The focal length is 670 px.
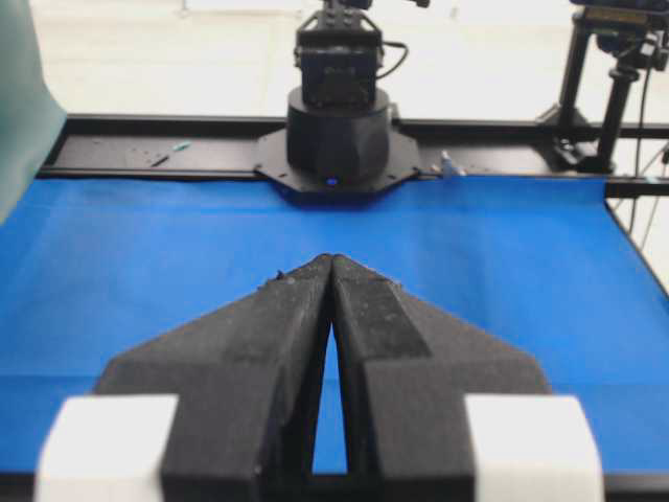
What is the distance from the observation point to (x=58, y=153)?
849mm

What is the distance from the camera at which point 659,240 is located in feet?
2.303

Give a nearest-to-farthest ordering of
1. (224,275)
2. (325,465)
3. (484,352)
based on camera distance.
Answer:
(484,352) < (224,275) < (325,465)

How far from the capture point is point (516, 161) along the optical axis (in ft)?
2.795

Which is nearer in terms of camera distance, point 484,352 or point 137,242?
point 484,352

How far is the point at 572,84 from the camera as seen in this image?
34.84 inches

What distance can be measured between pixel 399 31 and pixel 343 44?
2.696 m

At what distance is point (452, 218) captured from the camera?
28.70 inches

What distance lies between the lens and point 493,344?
4.25 inches

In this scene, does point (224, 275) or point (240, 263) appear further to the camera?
point (240, 263)

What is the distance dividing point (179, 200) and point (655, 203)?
54.1 cm

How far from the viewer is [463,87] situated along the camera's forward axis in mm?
2620

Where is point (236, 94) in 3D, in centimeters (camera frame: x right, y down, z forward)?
(-32.8, -58.3, 254.9)

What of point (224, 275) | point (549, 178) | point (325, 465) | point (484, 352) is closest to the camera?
point (484, 352)

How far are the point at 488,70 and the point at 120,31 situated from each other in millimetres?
1778

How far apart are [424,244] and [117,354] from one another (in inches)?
23.68

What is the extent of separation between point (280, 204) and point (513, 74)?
7.489 ft

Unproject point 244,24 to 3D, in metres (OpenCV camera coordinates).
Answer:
(-0.401, -1.137, 3.399)

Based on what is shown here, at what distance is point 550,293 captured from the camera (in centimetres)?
61.4

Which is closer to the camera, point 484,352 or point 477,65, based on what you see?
point 484,352

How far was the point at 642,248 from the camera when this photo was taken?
68.6cm

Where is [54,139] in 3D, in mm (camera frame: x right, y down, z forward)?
(-343, -138, 851)

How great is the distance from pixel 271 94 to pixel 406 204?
6.267 ft
